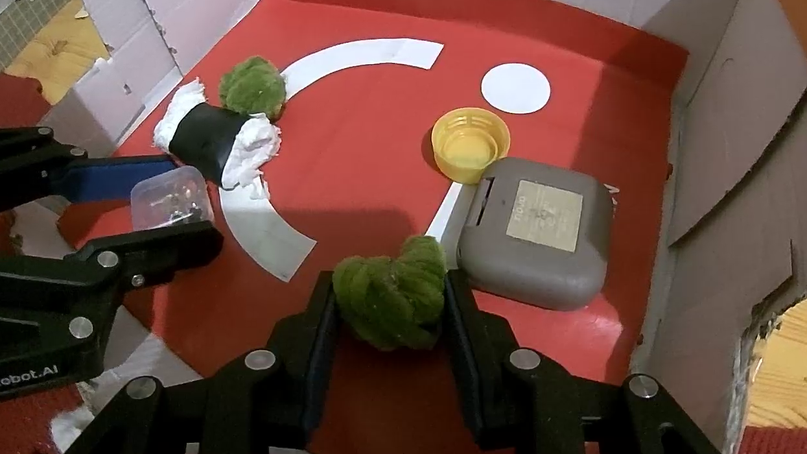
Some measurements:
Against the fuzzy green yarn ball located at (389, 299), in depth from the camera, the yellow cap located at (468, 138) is farther.
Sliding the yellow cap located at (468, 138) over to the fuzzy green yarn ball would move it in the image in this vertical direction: down.
